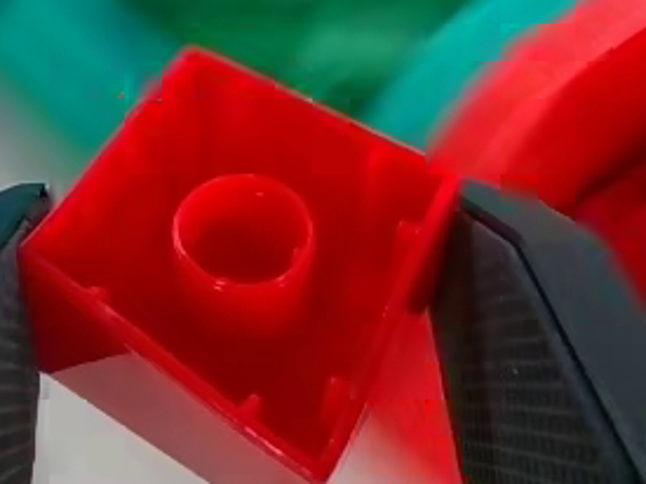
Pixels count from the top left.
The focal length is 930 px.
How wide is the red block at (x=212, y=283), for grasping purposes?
3.2 cm
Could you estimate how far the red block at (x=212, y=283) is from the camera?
8.3 cm
